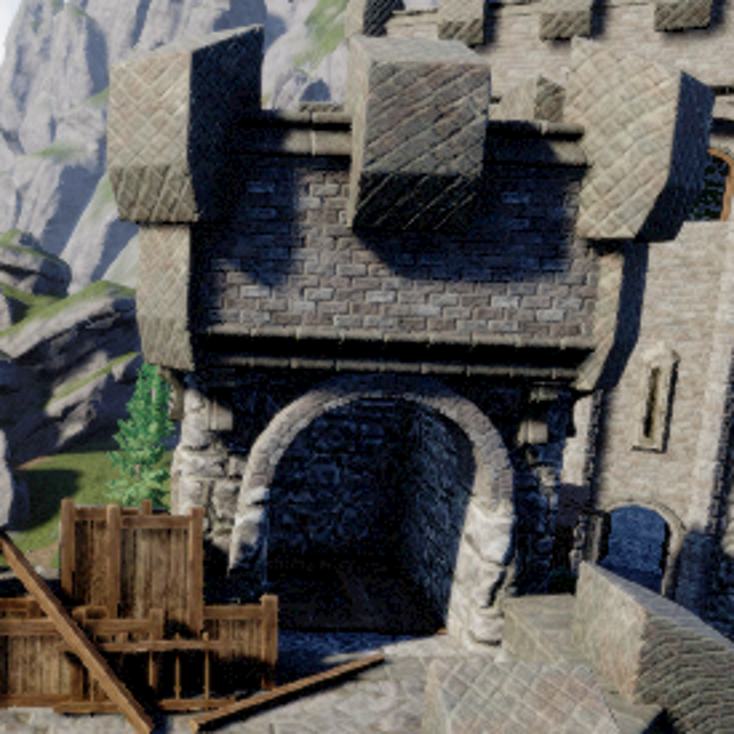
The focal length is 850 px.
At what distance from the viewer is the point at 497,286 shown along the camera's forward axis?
35.3ft

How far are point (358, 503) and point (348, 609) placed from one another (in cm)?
266

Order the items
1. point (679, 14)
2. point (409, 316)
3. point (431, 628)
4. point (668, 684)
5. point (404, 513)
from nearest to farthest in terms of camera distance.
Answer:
point (668, 684) < point (409, 316) < point (431, 628) < point (404, 513) < point (679, 14)

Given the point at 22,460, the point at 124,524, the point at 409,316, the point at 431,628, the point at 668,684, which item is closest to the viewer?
the point at 668,684

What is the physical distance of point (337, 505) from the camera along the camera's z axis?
15392mm

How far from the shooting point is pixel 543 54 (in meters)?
27.8

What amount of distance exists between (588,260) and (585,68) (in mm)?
2189

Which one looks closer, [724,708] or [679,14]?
[724,708]

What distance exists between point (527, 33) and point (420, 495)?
18.5m

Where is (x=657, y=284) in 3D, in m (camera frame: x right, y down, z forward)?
(7.11, -2.05, 23.99)

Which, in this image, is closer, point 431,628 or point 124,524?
point 124,524

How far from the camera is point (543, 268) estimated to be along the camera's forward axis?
10.8 m

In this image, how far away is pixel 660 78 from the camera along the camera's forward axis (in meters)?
10.3

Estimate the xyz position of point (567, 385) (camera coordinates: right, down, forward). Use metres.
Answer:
(2.34, 0.26, 11.28)

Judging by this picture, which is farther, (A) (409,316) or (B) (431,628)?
(B) (431,628)

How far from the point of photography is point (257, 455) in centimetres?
1063

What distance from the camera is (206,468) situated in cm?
1078

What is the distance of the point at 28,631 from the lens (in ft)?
30.5

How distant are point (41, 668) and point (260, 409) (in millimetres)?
4115

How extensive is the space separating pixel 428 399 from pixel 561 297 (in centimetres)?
195

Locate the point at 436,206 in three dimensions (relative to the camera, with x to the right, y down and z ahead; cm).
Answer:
(69, -179, 1008)

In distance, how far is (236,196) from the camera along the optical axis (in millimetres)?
9932

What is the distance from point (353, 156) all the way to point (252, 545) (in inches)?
193
